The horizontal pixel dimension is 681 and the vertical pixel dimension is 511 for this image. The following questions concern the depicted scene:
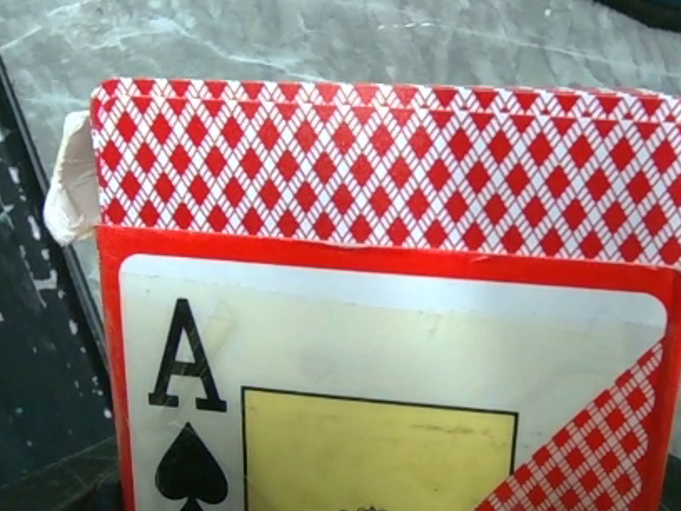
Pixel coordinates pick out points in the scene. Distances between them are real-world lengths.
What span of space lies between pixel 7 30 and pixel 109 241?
0.24 metres

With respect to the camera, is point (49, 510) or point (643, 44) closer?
point (49, 510)

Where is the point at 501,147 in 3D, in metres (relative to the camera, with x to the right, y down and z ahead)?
(0.016, -0.011, 0.072)

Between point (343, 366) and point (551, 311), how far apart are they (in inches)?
0.92

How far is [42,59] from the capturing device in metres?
0.29

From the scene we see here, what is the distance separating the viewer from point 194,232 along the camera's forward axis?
0.08 m

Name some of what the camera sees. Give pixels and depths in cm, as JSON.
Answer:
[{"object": "red card box", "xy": [399, 341], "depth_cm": 7.7}]

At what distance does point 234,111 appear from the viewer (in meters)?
0.08

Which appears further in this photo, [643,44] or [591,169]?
[643,44]

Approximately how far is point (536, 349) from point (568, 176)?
0.02 m

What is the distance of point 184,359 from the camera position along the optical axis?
84 millimetres

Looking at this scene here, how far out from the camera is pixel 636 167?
0.07 metres

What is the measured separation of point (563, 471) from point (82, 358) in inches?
10.84

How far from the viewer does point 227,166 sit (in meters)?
0.08

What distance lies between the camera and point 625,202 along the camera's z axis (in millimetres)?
69

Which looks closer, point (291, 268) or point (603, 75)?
point (291, 268)

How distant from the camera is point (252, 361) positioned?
3.21 inches

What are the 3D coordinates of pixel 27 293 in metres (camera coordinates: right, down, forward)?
(-0.127, 0.016, 0.310)
